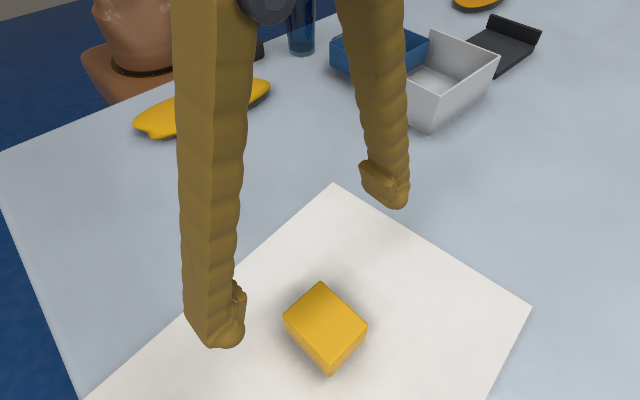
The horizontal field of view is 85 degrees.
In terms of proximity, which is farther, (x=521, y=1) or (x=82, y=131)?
(x=521, y=1)

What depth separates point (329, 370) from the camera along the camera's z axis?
0.335 meters

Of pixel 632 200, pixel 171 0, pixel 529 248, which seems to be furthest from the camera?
pixel 632 200

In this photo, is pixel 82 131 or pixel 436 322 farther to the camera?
pixel 82 131

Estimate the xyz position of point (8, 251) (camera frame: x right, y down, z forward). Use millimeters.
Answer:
(-1210, 200, 1368)

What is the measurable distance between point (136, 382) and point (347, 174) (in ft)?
1.220

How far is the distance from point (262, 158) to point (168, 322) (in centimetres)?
27.9

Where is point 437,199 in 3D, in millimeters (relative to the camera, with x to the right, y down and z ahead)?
(171, -1, 511)

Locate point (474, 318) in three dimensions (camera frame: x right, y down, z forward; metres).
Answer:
(0.173, 0.133, 0.395)

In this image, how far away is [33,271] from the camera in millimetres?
445

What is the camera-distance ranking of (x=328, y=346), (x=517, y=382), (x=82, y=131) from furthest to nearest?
(x=82, y=131) > (x=517, y=382) > (x=328, y=346)

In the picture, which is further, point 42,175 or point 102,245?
point 42,175

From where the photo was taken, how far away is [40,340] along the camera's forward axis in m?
1.148

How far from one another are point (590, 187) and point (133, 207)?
0.672 metres

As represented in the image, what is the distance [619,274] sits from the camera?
43.2 centimetres

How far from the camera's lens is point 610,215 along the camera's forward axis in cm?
48.9

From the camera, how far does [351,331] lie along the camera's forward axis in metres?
0.343

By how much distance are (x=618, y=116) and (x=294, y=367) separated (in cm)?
69.8

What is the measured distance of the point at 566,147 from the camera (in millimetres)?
579

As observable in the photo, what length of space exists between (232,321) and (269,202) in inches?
12.21

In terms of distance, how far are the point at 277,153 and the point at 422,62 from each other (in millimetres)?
371

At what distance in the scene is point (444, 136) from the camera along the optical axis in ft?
1.969

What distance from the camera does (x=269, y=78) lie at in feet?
2.370
